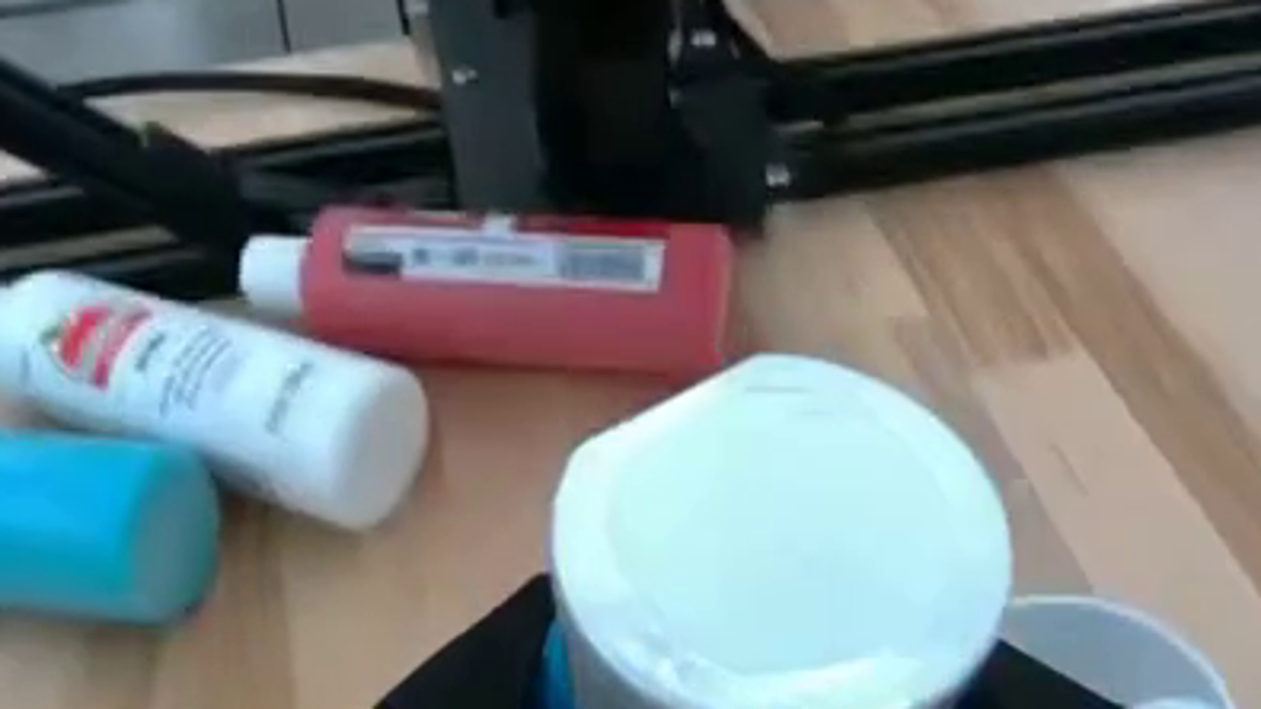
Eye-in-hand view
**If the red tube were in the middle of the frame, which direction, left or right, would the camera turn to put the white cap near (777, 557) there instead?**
right

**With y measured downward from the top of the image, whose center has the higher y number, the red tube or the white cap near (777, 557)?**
the white cap

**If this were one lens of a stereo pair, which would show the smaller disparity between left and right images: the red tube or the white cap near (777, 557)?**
the red tube

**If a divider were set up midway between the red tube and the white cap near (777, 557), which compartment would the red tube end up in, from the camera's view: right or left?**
left

